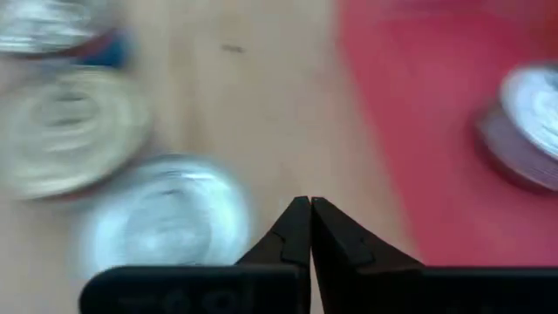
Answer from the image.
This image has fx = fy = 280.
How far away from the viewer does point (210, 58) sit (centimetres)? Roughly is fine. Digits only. 24
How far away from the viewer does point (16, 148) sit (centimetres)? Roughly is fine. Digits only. 15
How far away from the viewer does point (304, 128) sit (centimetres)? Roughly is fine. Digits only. 21
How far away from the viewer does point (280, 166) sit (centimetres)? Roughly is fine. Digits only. 20
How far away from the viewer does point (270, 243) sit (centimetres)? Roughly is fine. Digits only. 7
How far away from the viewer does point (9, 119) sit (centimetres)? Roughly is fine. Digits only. 16
